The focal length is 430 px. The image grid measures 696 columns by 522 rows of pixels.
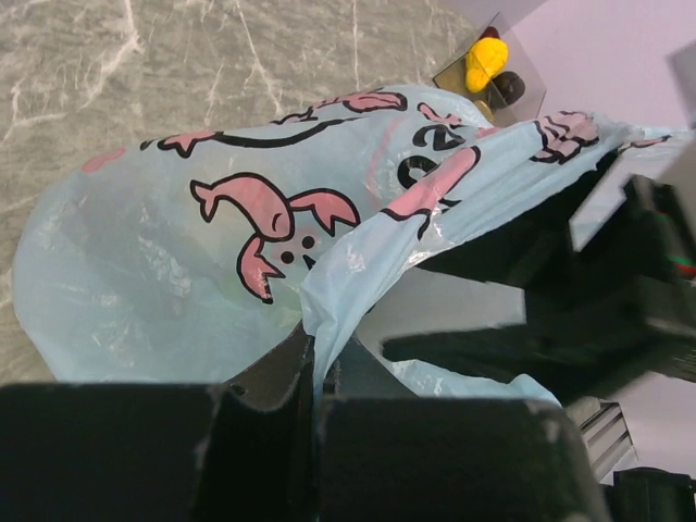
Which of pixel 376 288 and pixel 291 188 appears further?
pixel 291 188

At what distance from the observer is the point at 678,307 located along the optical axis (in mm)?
136

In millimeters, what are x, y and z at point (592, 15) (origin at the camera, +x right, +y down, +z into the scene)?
(415, -419, 711)

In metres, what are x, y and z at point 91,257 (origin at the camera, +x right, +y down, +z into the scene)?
(-0.138, -0.004, 0.228)

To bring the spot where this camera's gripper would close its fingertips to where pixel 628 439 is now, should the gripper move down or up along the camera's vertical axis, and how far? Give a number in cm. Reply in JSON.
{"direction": "down", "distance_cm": 27.2}

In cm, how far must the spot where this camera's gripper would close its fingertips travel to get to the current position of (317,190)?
5.8

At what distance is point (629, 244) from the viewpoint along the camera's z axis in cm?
17.3

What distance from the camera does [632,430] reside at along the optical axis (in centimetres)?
69.7

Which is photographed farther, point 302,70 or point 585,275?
point 302,70

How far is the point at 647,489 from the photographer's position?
41.3cm

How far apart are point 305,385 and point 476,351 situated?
0.12 m

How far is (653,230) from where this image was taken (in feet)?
0.53

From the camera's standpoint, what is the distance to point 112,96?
300 mm

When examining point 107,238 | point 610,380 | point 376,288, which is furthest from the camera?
point 107,238

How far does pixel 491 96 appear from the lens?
69.0 cm

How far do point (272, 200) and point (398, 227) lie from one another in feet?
0.27

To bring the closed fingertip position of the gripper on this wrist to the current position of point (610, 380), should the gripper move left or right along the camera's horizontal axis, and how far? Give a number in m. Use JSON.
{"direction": "right", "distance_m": 0.104}

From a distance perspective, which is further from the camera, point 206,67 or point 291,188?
point 206,67

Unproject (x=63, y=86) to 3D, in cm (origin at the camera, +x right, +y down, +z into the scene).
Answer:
(-18.9, -11.8, 28.1)

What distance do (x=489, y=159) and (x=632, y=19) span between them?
75.6cm

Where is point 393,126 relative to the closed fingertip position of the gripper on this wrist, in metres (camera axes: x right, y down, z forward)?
(0.026, -0.076, 0.032)

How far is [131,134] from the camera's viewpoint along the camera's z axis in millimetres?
301

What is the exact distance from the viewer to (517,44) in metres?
0.81

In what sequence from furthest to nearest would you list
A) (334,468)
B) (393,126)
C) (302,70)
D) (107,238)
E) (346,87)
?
(346,87), (302,70), (107,238), (393,126), (334,468)

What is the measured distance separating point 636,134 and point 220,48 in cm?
34.2

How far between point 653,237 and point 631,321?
0.136ft

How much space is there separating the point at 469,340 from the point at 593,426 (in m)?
0.58
